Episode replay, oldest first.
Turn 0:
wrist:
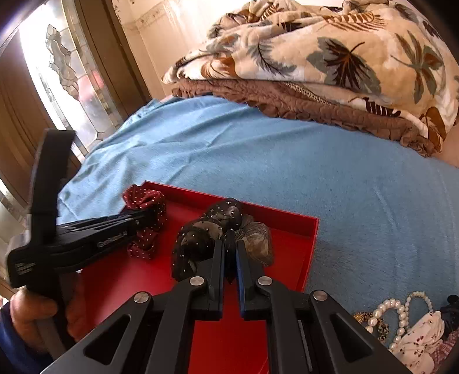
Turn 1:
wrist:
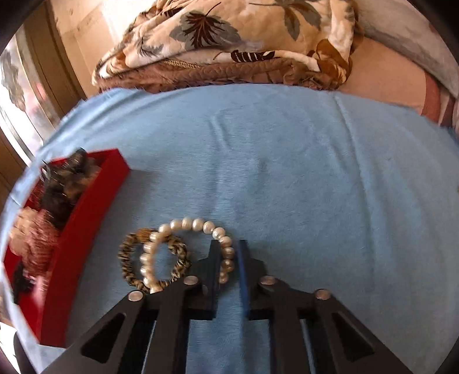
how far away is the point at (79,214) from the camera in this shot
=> 123 mm
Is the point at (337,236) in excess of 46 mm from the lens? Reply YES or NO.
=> YES
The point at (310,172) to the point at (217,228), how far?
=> 99 mm
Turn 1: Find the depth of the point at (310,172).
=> 155 mm
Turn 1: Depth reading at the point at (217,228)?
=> 129 mm
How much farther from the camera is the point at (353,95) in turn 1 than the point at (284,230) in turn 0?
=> 95 mm
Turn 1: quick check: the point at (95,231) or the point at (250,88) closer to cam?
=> the point at (95,231)
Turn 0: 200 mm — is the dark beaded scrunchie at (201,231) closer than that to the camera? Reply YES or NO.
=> YES
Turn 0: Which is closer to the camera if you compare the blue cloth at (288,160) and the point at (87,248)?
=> the point at (87,248)
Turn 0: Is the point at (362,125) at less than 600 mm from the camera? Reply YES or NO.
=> YES
